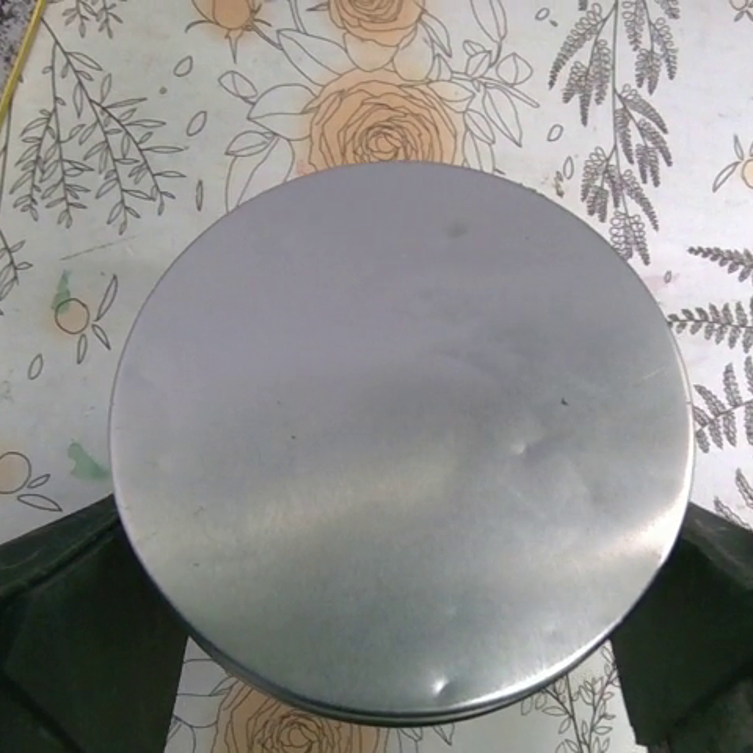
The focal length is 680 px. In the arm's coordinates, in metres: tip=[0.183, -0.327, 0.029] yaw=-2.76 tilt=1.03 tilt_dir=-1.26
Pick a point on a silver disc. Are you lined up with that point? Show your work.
Silver disc: at (402, 422)
Going straight down, the gripper lands at: (402, 468)
Gap right in the image ≈ -0.006 m
Gap up in the image ≈ 0.004 m
Image right, in the arm's axes = (cos(yaw), sin(yaw)) = (cos(-2.76), sin(-2.76)) = (-0.928, -0.372)
Image up, in the arm's axes = (-sin(yaw), cos(yaw)) = (0.372, -0.928)
Move = gap right × image right + gap up × image up = -0.006 × (-0.928, -0.372) + 0.004 × (0.372, -0.928) = (0.007, -0.001) m
New position = tip + move = (0.183, -0.327) + (0.007, -0.001) = (0.190, -0.328) m
Length of the move = √(0.007² + (-0.001)²) = 0.007 m
Lined up (within 0.02 m)? 0.007 < 0.02, so yes
